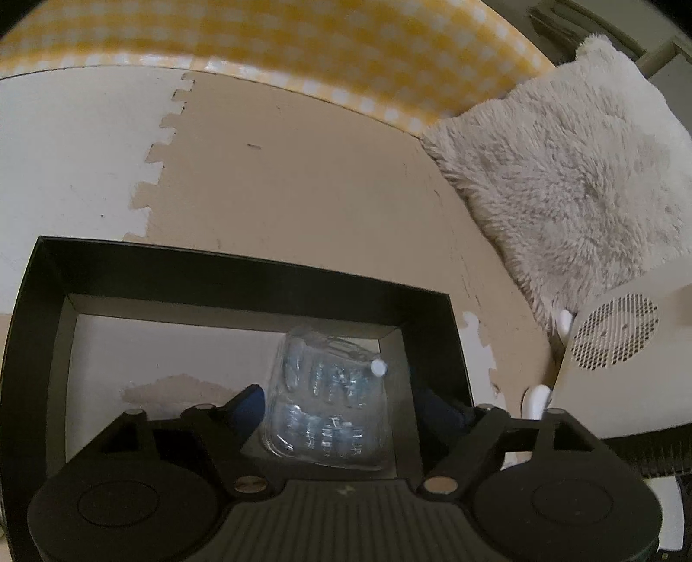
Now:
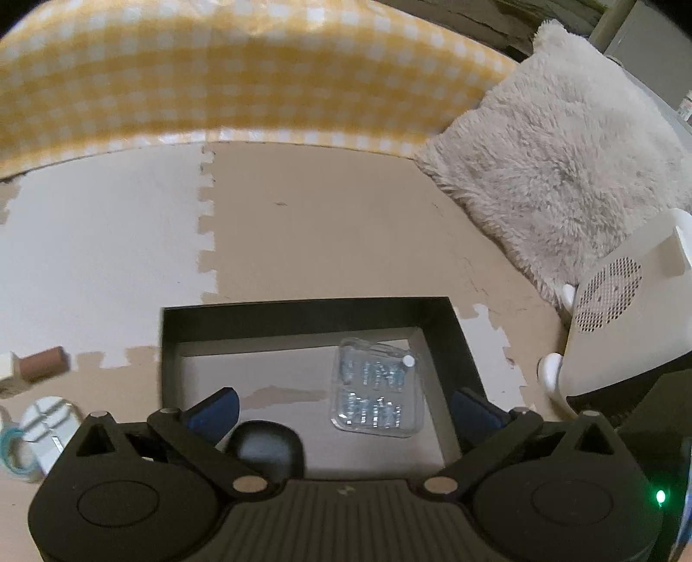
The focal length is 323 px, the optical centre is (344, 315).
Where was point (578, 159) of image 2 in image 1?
[608, 176]
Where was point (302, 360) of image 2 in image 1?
[234, 345]
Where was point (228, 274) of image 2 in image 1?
[165, 215]
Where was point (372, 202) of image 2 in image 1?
[364, 168]
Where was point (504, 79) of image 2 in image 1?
[539, 76]
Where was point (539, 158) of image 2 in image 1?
[565, 165]
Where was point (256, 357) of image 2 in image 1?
[172, 330]
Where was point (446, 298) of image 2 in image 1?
[447, 297]
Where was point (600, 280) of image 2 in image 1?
[606, 313]
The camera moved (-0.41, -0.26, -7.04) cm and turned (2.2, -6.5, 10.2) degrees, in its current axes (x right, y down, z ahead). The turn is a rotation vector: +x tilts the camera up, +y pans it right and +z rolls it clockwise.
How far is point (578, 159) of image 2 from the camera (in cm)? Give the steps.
Match in image 1: (608, 176)
Lens distortion: too large to triangulate
Depth ~ 28.2 cm
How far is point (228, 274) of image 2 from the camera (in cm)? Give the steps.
Match in image 1: (165, 215)
Lens distortion: too large to triangulate
Depth ~ 26.6 cm
